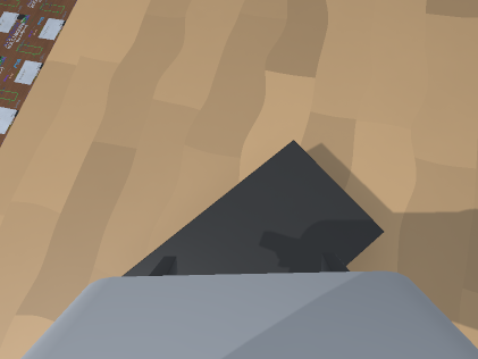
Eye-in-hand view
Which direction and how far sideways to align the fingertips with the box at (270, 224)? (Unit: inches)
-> 0.6 inches to the right.
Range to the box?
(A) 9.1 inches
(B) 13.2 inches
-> (A)
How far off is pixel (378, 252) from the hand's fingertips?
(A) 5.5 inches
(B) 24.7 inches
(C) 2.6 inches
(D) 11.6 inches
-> (A)
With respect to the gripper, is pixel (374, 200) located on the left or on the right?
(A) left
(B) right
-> (B)
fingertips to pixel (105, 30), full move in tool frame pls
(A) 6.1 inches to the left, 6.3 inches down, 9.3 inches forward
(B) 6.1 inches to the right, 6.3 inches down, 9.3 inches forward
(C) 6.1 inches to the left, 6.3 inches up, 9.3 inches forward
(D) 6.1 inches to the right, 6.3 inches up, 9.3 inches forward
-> (C)
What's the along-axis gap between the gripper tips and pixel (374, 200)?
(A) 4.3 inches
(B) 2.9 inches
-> (A)
